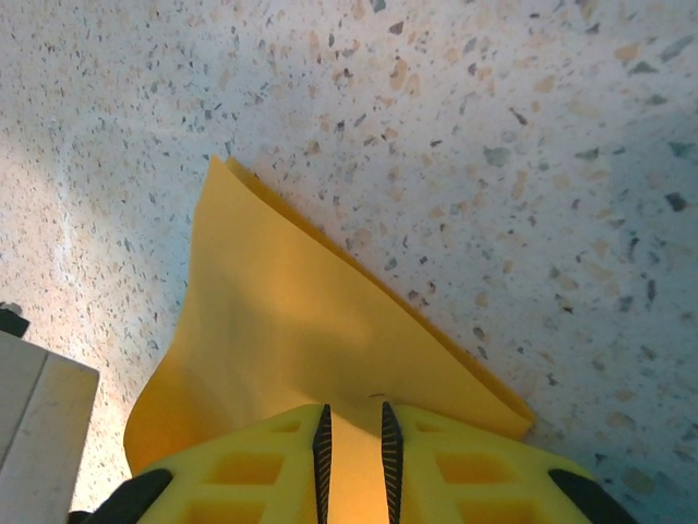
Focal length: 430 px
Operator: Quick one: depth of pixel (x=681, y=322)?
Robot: 6.3 centimetres
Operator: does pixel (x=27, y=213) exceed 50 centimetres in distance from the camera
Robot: No
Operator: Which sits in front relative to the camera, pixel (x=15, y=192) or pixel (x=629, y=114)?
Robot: Pixel (x=629, y=114)
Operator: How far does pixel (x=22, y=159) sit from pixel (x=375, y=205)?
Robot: 20.9 centimetres
